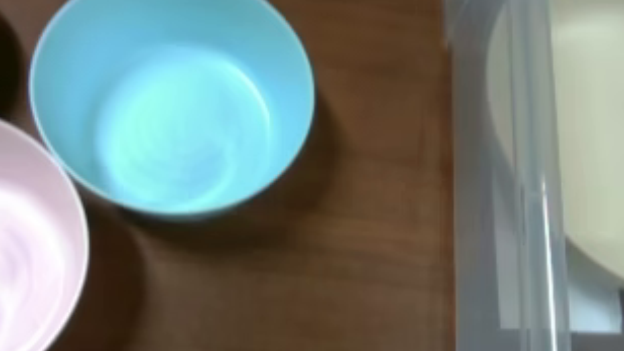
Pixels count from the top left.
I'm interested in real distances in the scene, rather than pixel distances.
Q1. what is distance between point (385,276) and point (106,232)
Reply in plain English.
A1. Best guess: 13.5 centimetres.

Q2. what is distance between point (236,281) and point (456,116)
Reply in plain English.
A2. Best guess: 14.8 centimetres.

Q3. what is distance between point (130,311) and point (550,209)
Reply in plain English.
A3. Best guess: 19.5 centimetres.

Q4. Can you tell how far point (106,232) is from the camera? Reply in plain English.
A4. Somewhere near 31.9 centimetres.

